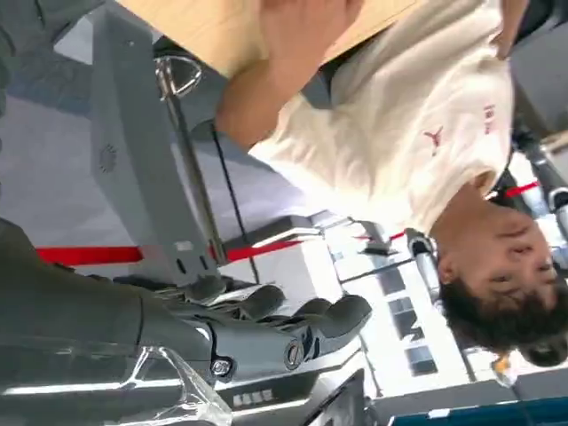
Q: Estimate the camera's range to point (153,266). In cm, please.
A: 104.5 cm
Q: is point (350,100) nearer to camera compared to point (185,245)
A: yes
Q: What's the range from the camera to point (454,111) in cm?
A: 74.1 cm
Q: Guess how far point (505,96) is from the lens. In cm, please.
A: 82.8 cm
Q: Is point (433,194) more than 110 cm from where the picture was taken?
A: no
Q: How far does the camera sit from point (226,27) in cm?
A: 48.0 cm
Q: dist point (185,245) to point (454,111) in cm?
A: 75.9 cm
